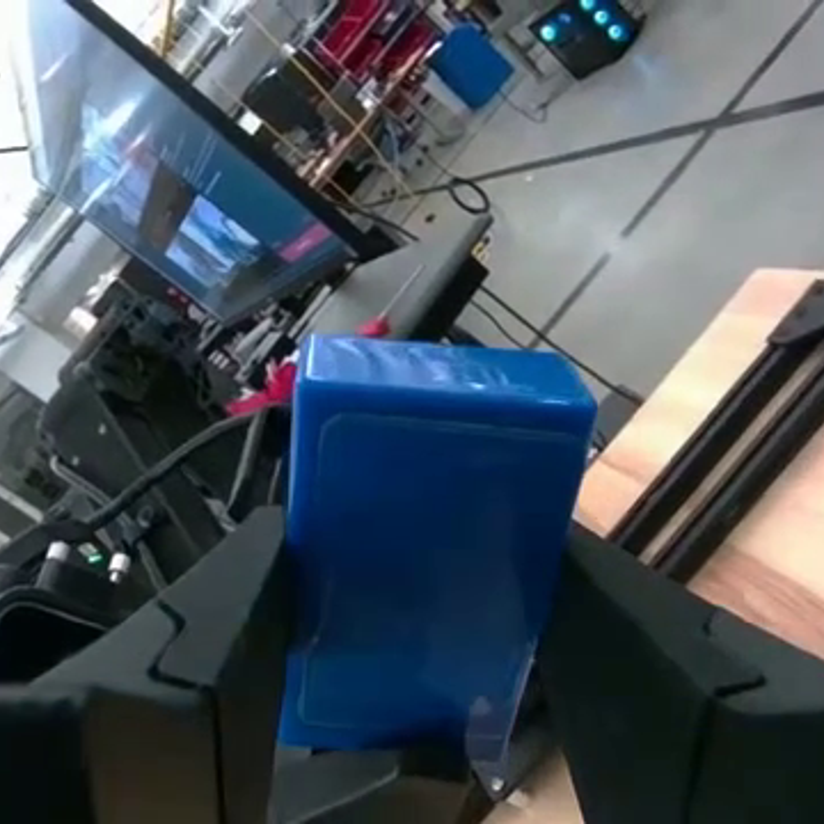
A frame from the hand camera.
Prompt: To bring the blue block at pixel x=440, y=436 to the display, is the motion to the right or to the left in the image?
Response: left

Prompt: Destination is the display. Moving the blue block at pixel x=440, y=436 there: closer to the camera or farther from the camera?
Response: farther

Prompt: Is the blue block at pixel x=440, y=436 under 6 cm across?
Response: yes

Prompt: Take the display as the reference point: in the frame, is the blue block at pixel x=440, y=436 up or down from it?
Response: down

